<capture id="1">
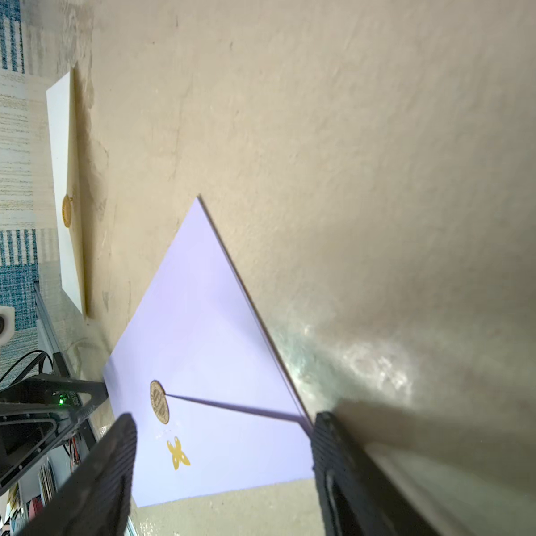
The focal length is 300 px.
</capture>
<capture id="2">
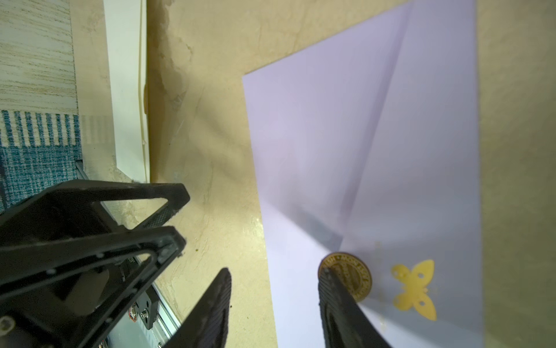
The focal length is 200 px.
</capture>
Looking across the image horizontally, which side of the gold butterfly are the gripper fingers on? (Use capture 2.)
left
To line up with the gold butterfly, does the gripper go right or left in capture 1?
left
